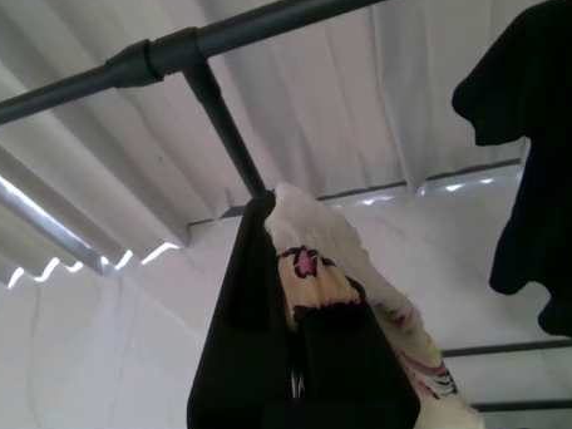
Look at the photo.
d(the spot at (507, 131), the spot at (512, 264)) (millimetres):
337
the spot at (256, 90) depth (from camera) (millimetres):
1190
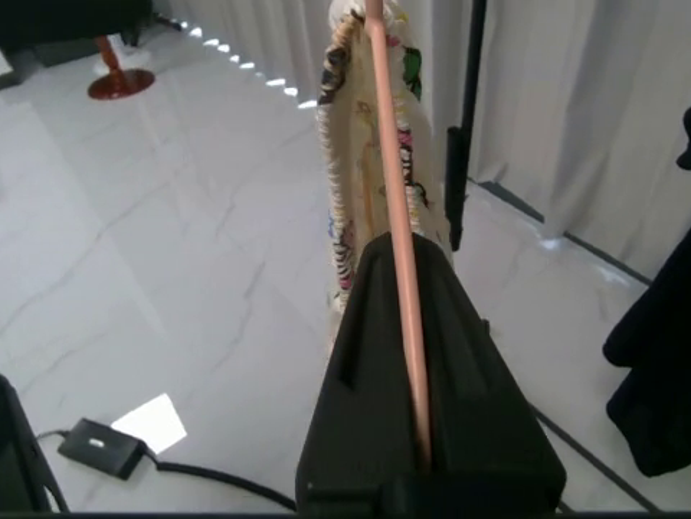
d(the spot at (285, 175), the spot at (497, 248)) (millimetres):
961
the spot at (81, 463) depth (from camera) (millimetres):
1193
